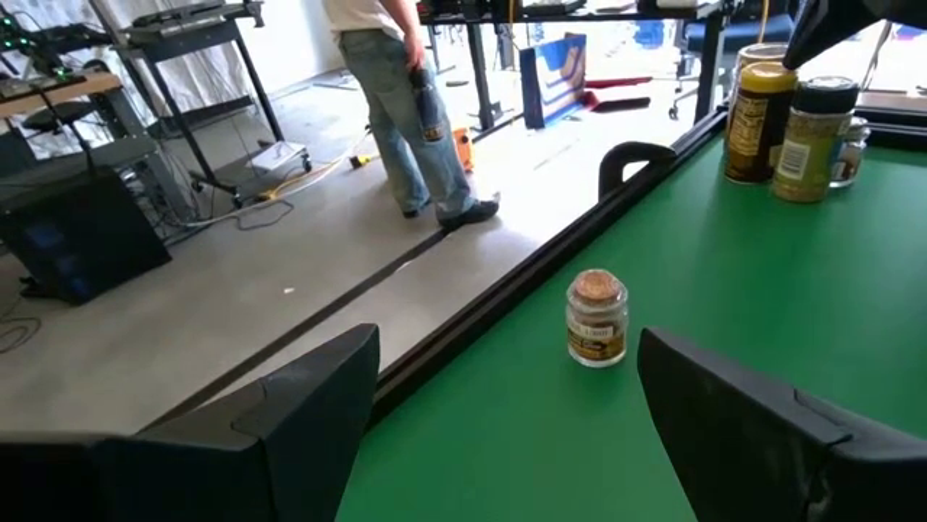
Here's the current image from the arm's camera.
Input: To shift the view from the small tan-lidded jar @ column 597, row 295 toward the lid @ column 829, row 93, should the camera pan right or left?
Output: Right
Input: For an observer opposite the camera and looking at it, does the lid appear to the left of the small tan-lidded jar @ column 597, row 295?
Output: Yes
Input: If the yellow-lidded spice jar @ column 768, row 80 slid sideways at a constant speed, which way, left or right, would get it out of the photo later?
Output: Left
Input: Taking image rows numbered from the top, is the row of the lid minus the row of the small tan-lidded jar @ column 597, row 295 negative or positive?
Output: Negative
